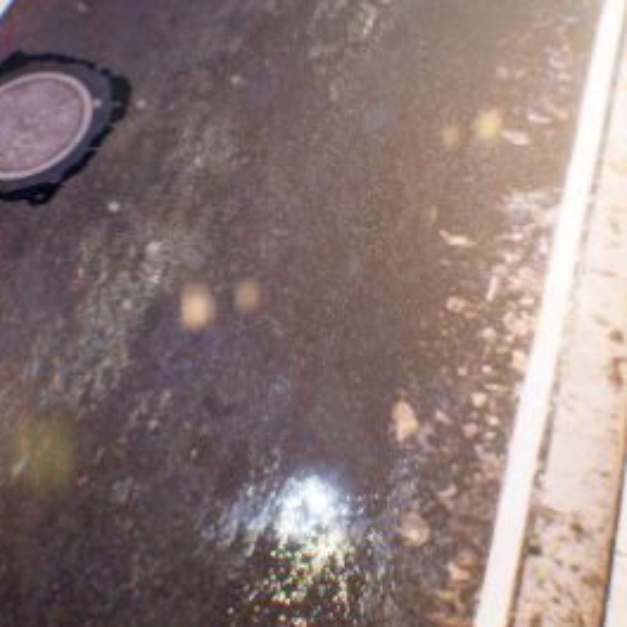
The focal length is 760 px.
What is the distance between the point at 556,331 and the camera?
4.54 meters

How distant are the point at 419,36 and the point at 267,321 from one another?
2.57 meters

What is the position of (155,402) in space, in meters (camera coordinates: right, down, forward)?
(-0.95, 0.51, 4.86)

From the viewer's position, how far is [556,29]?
545 centimetres

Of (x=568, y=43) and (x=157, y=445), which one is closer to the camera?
(x=157, y=445)

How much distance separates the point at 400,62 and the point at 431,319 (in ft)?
6.98

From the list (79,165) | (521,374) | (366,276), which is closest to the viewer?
(521,374)

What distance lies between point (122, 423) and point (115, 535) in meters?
0.63

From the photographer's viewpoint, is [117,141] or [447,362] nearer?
[447,362]

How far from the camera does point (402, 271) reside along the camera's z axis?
4.89m

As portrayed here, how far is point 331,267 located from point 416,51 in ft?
6.35

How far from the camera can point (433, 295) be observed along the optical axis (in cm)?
478

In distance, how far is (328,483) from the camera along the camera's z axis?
176 inches

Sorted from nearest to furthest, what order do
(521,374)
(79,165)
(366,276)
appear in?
(521,374) → (366,276) → (79,165)

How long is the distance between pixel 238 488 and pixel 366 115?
2717 mm

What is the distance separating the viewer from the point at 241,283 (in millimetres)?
5073

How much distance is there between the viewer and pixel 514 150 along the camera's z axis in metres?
5.09

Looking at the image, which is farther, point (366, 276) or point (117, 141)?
point (117, 141)

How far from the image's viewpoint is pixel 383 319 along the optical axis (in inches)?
188

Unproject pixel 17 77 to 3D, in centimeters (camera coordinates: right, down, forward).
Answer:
(-243, -198, 624)

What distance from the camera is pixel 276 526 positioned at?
14.5 feet

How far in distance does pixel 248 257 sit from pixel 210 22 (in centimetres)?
230

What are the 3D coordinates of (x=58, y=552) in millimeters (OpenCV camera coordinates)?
(-1411, 1291, 4609)
